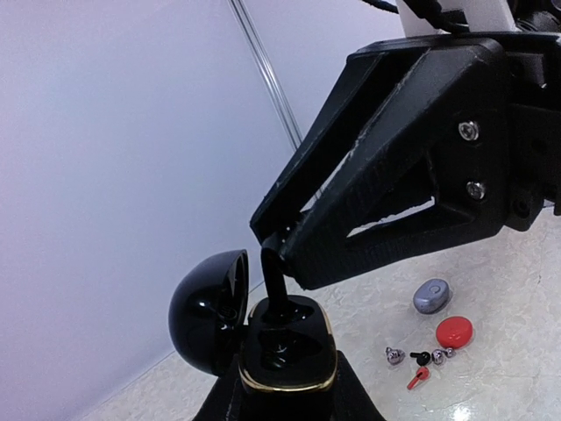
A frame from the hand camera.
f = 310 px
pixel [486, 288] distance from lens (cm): 38.5
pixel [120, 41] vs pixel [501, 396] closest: pixel [501, 396]
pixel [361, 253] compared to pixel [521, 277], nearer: pixel [361, 253]
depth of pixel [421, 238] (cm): 9.1
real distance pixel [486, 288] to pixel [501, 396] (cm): 20.1
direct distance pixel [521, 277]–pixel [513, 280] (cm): 1.4
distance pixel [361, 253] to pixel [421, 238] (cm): 2.2
